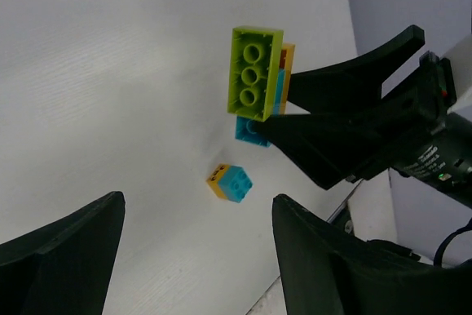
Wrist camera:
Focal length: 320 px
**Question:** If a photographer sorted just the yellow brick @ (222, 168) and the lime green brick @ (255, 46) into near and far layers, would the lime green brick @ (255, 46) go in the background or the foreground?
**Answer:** The foreground

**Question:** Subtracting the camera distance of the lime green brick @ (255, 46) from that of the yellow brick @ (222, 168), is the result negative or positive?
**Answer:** Positive

